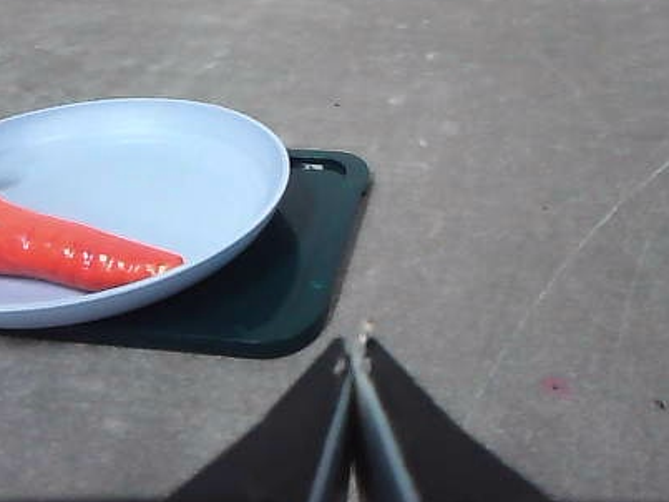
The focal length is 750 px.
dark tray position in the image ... (291, 281)
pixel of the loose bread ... Not found.
